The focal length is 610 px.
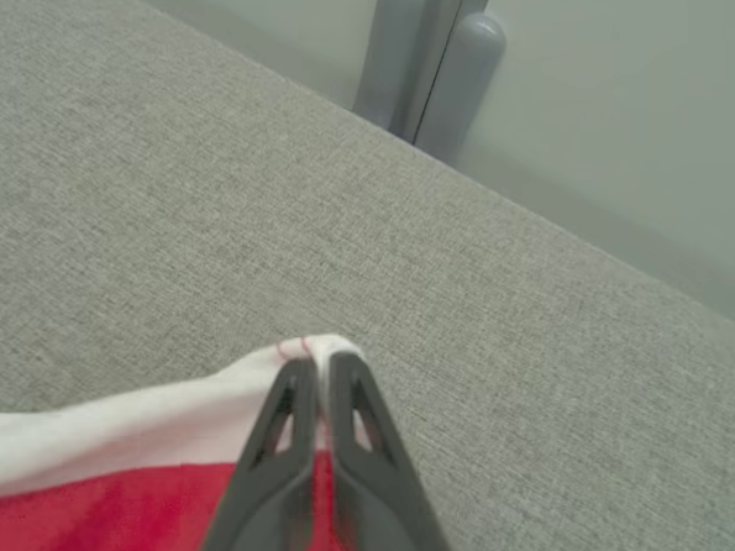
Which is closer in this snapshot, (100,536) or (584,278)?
(100,536)

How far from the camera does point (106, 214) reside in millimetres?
187

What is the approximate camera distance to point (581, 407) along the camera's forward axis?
18.9 centimetres

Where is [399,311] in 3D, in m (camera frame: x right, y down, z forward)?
(0.010, 0.012, 0.193)

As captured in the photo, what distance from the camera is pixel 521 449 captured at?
17.5 cm

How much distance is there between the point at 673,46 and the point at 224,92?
32.2cm

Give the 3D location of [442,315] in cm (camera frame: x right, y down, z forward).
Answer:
(2.4, 1.3, 19.7)

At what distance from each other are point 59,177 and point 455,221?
136mm

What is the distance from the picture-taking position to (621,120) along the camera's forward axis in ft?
1.57

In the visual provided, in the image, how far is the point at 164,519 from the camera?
0.454 feet

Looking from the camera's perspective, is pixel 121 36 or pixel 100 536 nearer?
pixel 100 536

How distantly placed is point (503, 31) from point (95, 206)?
14.58 inches

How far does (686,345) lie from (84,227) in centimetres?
20.2

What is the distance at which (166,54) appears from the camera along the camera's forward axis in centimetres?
24.0

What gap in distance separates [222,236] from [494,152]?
40.5 centimetres

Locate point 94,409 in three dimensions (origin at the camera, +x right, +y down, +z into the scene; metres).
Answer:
(-0.067, 0.033, 0.142)

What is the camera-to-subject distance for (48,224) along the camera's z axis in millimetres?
180

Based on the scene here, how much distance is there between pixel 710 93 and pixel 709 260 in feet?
0.50

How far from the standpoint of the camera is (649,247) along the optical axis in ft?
1.80

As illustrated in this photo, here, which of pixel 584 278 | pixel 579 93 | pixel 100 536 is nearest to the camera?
pixel 100 536

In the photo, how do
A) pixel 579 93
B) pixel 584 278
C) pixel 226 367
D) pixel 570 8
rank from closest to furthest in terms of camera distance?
1. pixel 226 367
2. pixel 584 278
3. pixel 570 8
4. pixel 579 93

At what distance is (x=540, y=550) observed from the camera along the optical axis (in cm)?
15.9

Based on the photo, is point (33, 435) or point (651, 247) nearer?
point (33, 435)
